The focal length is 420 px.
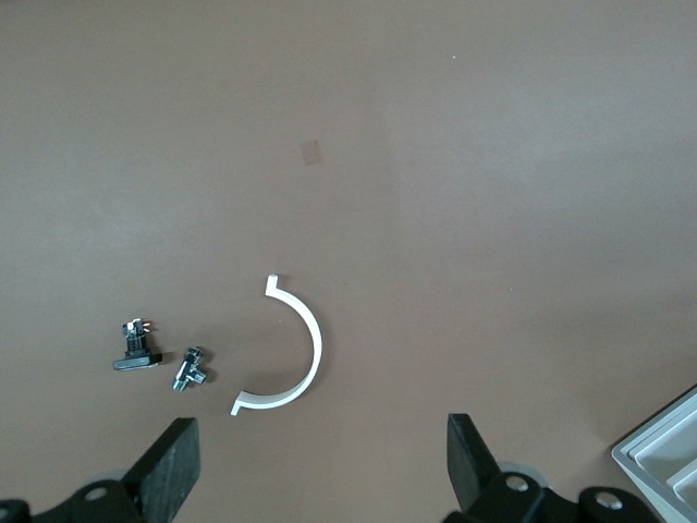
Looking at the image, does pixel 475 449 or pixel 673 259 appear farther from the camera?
pixel 673 259

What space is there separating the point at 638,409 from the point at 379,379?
13.73 inches

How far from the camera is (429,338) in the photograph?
56.2 cm

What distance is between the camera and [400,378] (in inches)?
22.36

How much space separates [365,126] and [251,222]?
0.635 feet

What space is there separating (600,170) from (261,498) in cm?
63.4

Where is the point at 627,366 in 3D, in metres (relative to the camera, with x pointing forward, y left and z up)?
(0.555, -0.366, -0.133)

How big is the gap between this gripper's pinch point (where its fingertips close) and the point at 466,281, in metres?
0.423

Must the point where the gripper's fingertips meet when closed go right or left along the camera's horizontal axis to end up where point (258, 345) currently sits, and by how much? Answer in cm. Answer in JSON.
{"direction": "left", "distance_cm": 11.6}

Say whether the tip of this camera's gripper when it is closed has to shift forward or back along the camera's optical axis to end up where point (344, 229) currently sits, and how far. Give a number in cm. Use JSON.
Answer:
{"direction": "forward", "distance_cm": 38.8}

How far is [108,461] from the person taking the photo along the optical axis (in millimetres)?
593

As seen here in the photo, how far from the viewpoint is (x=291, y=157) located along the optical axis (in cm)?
54.7

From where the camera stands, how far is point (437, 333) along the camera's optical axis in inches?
22.07

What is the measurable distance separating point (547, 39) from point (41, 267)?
0.727m

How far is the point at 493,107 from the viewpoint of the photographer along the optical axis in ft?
1.746

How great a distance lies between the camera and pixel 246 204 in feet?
1.818

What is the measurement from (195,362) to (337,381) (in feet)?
0.629

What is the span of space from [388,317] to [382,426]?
15.2 cm

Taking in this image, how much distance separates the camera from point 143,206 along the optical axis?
0.559m

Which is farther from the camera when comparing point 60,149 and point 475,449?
point 60,149

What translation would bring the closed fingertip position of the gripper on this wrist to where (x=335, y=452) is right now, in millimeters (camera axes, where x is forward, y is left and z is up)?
(416, 12, -195)

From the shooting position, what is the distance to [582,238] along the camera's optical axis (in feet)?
1.779

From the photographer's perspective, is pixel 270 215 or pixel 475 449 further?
pixel 270 215

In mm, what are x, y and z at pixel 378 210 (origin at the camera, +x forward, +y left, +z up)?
(549, -34, 72)

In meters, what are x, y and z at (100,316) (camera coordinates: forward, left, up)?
(0.574, 0.344, -0.069)
